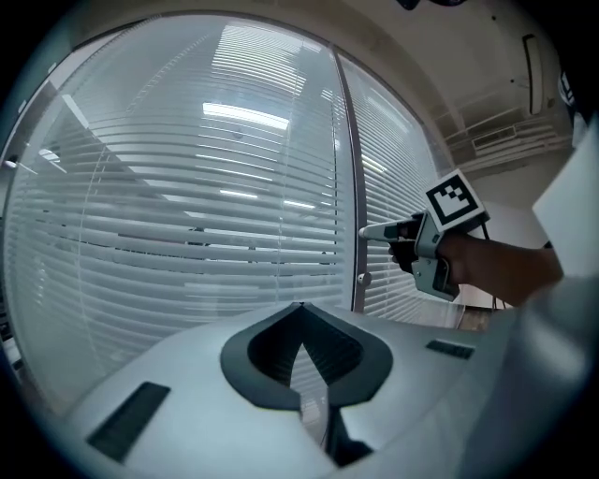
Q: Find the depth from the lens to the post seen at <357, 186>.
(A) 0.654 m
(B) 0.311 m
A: B
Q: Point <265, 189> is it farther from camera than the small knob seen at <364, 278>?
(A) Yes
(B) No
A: B
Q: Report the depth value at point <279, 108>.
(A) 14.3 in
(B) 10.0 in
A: B
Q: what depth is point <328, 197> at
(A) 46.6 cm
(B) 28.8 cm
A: B
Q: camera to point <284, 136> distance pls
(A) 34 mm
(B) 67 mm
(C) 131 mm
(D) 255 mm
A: D
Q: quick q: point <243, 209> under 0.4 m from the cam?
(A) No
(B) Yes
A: B
